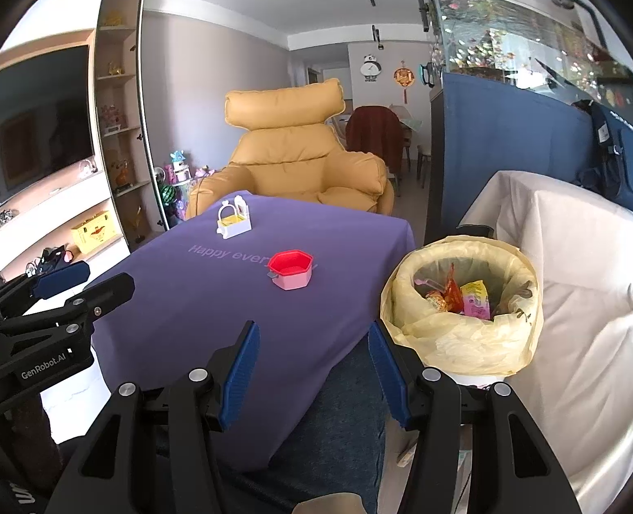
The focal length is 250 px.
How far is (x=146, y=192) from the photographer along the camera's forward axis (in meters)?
1.753

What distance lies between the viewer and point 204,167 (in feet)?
8.415

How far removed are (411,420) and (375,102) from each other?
482.9 cm

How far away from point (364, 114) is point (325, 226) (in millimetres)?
1904

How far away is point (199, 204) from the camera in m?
0.784

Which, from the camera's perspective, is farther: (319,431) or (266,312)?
(266,312)

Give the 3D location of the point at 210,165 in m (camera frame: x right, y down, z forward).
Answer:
(-1.248, -1.083, 2.662)

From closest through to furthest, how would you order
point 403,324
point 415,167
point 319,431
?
point 319,431, point 403,324, point 415,167

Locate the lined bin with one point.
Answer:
(460, 303)

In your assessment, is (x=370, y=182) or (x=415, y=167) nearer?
(x=370, y=182)

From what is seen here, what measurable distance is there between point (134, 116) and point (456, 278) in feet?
7.622

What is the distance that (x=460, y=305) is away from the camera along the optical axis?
0.311 meters

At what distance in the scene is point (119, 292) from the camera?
0.389 feet

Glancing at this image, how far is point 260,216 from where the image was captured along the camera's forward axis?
64.7 cm

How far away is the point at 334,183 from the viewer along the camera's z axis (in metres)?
0.995

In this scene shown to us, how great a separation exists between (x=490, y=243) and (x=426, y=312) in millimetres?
225

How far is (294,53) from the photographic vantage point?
376.9cm

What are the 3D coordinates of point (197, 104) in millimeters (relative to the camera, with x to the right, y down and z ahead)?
(-1325, -1729, 2242)
